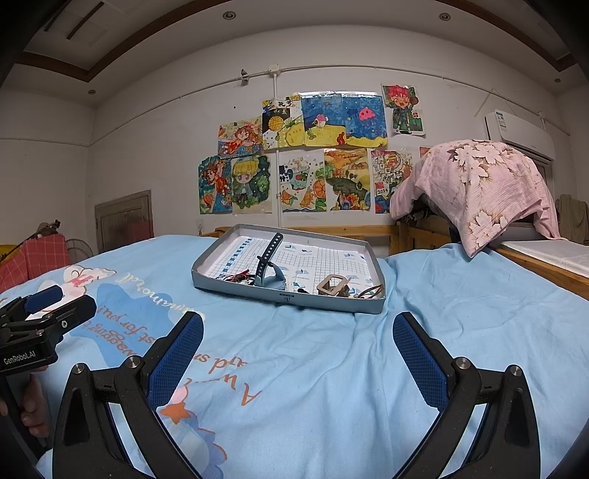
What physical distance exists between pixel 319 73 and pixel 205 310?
147.5 centimetres

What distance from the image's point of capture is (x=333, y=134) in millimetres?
1189

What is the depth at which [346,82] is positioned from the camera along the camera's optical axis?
3.639ft

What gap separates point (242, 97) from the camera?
48.03 inches

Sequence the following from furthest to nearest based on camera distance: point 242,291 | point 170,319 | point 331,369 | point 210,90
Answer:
point 210,90
point 242,291
point 170,319
point 331,369

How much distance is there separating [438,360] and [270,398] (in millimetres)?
167

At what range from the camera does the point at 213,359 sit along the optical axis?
0.231 metres

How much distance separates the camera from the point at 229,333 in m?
0.294

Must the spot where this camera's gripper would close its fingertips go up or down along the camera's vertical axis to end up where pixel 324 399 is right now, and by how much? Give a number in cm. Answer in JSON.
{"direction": "down", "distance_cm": 9.5}

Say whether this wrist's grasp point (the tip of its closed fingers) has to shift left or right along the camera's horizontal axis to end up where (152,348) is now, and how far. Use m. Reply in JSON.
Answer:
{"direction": "left", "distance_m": 0.059}

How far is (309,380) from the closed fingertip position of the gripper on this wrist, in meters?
0.121

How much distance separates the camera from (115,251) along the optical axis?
47.4 cm

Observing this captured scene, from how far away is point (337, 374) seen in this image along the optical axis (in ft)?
0.649

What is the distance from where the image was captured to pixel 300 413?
150mm

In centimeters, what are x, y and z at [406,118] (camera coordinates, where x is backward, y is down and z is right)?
(-109.7, -78.7, 66.9)

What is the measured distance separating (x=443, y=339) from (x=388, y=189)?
1153 mm

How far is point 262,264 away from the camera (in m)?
0.363

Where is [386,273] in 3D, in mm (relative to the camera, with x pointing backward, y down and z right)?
(-483, 57, 204)

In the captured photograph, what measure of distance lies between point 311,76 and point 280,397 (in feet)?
5.125

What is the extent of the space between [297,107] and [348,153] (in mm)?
428

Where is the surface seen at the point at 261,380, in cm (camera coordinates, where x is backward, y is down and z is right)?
(-20.1, 13.4, -3.5)

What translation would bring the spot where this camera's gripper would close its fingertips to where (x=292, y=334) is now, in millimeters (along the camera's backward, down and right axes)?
(-168, 82, -7)

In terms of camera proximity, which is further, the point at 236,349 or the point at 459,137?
the point at 459,137

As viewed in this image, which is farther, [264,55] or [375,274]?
[264,55]

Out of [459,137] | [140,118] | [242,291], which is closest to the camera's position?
[242,291]

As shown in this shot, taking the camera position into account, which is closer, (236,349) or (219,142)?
(236,349)

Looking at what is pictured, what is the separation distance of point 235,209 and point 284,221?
319mm
